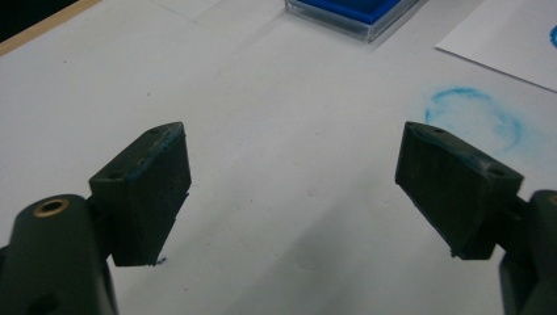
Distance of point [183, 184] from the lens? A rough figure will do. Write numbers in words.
Ten centimetres
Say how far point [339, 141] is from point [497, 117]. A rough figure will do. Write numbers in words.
Nine centimetres
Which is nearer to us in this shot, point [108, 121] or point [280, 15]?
Point [108, 121]
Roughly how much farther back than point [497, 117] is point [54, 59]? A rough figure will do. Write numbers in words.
Twelve centimetres
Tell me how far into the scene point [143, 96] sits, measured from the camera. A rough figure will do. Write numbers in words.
Twenty-two centimetres
